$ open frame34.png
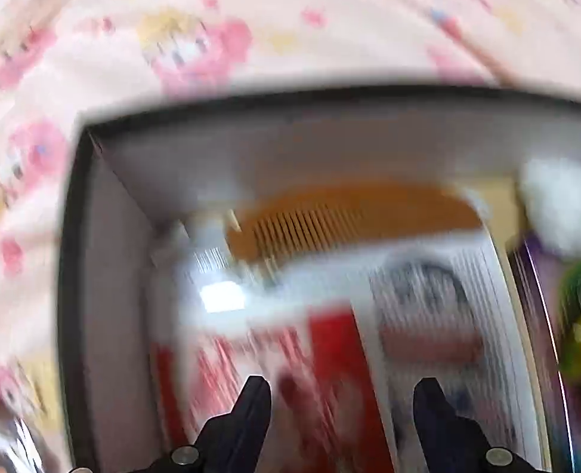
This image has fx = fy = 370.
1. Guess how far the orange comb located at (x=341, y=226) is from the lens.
0.164 m
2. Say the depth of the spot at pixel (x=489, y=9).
0.239 m
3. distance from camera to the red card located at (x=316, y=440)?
0.128 m
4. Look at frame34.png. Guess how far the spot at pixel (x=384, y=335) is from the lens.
0.144 m
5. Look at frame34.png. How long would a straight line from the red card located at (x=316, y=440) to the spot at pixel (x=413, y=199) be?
0.119 m
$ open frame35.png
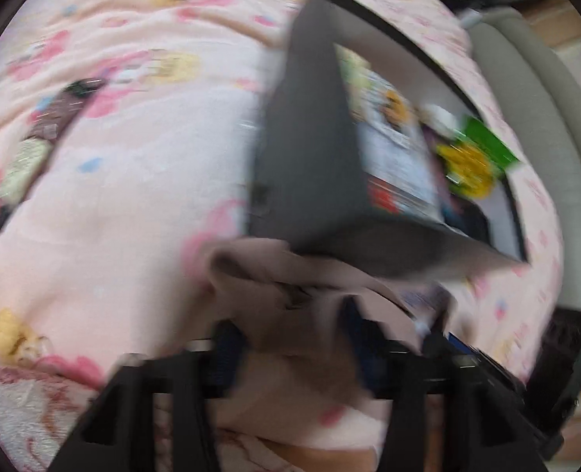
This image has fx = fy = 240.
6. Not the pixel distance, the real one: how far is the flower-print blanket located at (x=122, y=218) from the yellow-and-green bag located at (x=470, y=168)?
0.333 m
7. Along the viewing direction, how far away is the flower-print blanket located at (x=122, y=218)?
0.110 m
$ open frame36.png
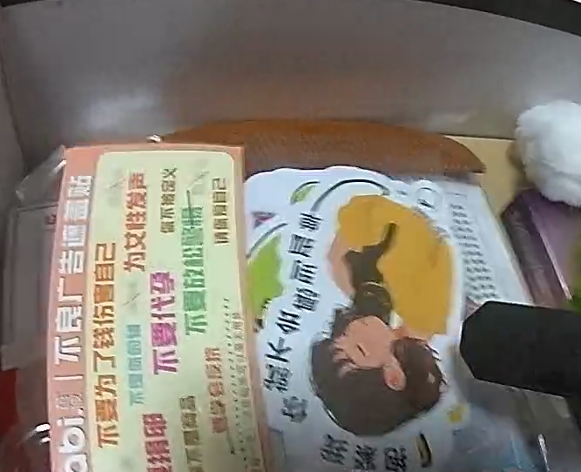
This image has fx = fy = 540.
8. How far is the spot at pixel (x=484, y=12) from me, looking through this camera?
0.170 m
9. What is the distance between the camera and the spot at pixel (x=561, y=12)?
0.172 m
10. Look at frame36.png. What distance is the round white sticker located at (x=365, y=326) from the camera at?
0.142 m
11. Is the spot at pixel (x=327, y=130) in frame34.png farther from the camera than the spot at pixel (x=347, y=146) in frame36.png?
Nope
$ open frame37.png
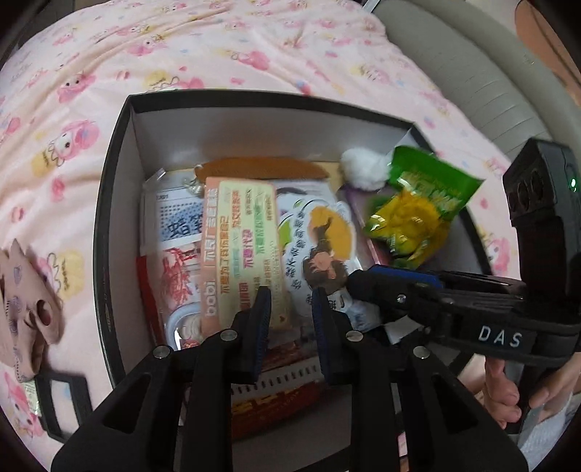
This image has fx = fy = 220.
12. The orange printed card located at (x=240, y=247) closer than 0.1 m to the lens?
Nope
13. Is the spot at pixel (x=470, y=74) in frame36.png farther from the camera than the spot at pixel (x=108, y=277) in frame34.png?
Yep
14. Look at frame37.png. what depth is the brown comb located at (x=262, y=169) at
0.187 m
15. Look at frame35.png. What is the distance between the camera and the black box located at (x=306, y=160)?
0.097 m
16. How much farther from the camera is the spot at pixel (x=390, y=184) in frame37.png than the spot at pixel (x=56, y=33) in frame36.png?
0.073 m
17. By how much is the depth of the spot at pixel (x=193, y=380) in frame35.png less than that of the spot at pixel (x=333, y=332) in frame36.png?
0.079 m
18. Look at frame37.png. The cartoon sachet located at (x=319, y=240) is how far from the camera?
0.165 m
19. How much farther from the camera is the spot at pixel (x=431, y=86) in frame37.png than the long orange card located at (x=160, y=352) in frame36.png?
0.284 m
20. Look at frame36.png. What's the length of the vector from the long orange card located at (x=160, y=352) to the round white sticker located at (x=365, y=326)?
0.055 m
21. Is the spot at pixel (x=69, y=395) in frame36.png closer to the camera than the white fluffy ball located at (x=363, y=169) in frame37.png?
Yep
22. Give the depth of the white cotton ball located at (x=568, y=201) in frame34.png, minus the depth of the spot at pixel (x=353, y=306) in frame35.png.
0.037 m
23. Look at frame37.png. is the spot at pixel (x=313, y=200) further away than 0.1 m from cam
Yep
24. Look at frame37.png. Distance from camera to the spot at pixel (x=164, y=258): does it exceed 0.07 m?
Yep
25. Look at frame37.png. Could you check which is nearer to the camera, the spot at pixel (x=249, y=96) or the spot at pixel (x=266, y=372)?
The spot at pixel (x=266, y=372)
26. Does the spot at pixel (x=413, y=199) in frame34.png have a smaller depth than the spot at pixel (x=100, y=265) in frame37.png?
Nope
